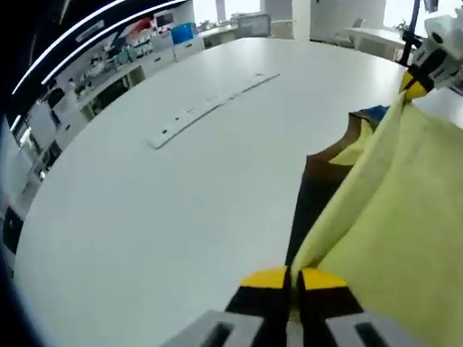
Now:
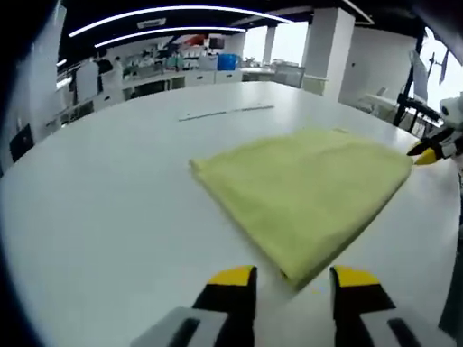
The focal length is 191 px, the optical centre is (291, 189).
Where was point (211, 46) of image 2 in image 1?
[160, 24]
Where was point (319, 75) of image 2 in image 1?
[285, 18]
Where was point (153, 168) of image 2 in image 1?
[181, 311]
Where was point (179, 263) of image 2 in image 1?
out of view
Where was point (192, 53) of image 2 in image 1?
[142, 39]
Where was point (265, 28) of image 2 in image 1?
out of view
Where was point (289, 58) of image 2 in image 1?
[246, 9]
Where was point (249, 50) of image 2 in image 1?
[201, 15]
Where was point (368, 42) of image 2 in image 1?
out of view
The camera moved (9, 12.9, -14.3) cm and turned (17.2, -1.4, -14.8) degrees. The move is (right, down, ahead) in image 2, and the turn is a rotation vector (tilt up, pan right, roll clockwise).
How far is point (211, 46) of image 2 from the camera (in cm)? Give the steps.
Same point in image 1: (160, 24)
Lens distortion: too large to triangulate
Depth by eye ≈ 378.4 cm
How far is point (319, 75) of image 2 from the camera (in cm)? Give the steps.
Same point in image 1: (285, 18)
Lens distortion: too large to triangulate
Depth by eye ≈ 394.2 cm
